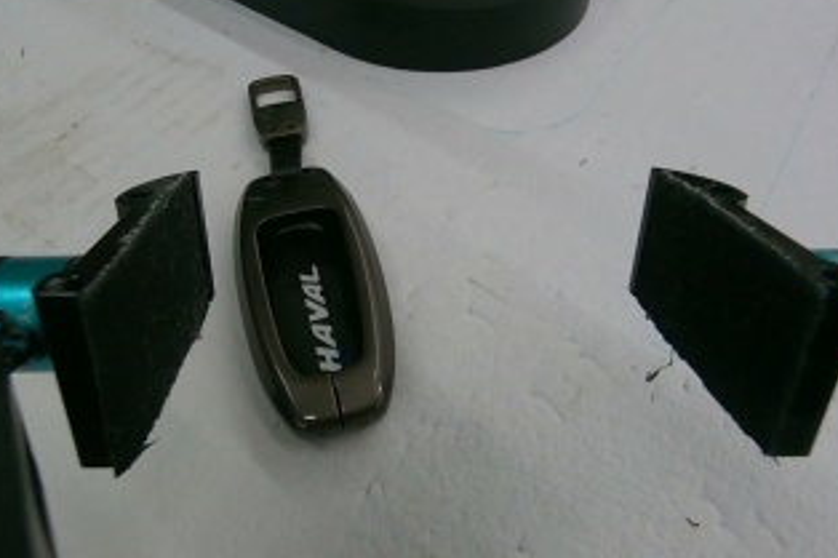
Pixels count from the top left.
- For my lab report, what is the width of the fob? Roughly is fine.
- 38 millimeters, roughly.
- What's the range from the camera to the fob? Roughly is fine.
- Approximately 161 millimeters.
